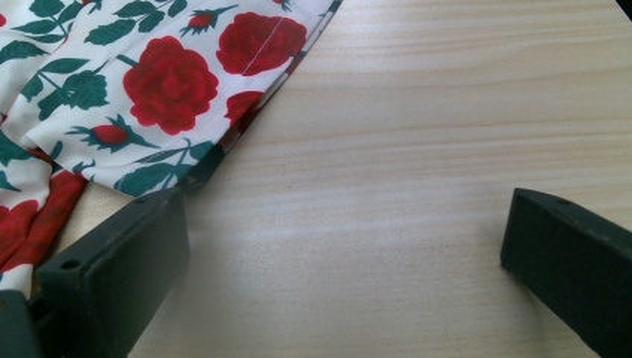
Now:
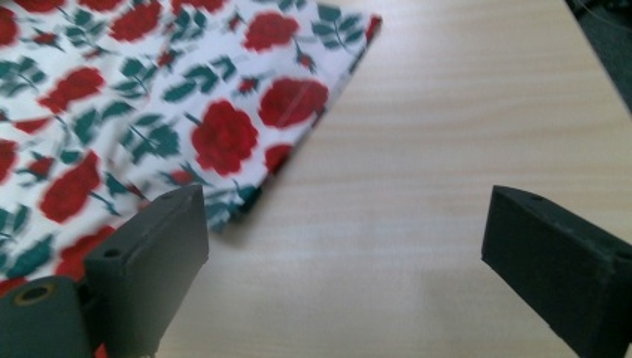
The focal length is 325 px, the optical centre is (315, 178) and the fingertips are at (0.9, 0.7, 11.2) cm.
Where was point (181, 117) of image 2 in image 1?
[111, 59]
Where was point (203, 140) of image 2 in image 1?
[142, 87]
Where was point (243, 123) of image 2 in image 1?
[197, 67]
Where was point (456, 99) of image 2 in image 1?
[460, 41]
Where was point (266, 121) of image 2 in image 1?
[227, 65]
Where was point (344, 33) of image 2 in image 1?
out of view
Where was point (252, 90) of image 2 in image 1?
[209, 27]
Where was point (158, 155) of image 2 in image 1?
[77, 108]
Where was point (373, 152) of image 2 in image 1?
[365, 102]
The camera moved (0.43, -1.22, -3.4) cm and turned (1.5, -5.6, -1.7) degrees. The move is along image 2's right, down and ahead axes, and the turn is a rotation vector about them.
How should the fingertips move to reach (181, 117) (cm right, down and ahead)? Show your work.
In image 1: (111, 59)
Lens distortion: small
Corrected for the turn = (111, 59) rotated by (-1.5, 5.6, 1.7) degrees = (158, 69)
Shift in y = 69 - 117 = -48 px
Pixels from centre = 69 - 178 = -109 px
Depth = (focal length × move down - pixels from centre × move ahead) / shift = (325 × (-1.22) - (-109) × (-3.4)) / (-48) = (-396.5 - 370.6) / (-48) = -767.1 / (-48) = 16.0 cm
Right of the camera = (x - centre x) × depth / focal length = (181 - 315) × 16.0 / 325 = -6.6 cm
Down from the camera = (y - centre y) × depth / focal length = (117 - 178) × 16.0 / 325 = -3.0 cm
Offset = (right, down, depth) - fingertips = (-6.6, -3.0, 16.0) - (0.9, 0.7, 11.2) = (-7.5, -3.7, 4.8) cm
Would the fingertips close on that exact spot? no
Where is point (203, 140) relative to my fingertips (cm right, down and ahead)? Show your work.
In image 1: (142, 87)
Lens distortion: small
Corrected for the turn = (142, 87) rotated by (-1.5, 5.6, 1.7) degrees = (184, 96)
Shift in y = 96 - 140 = -44 px
Pixels from centre = 96 - 178 = -82 px
Depth = (focal length × move down - pixels from centre × move ahead) / shift = (325 × (-1.22) - (-82) × (-3.4)) / (-44) = (-396.5 - 278.8) / (-44) = -675.3 / (-44) = 15.3 cm
Right of the camera = (x - centre x) × depth / focal length = (203 - 315) × 15.3 / 325 = -5.3 cm
Down from the camera = (y - centre y) × depth / focal length = (140 - 178) × 15.3 / 325 = -1.8 cm
Offset = (right, down, depth) - fingertips = (-5.3, -1.8, 15.3) - (0.9, 0.7, 11.2) = (-6.2, -2.5, 4.1) cm
Would the fingertips close on that exact spot? no
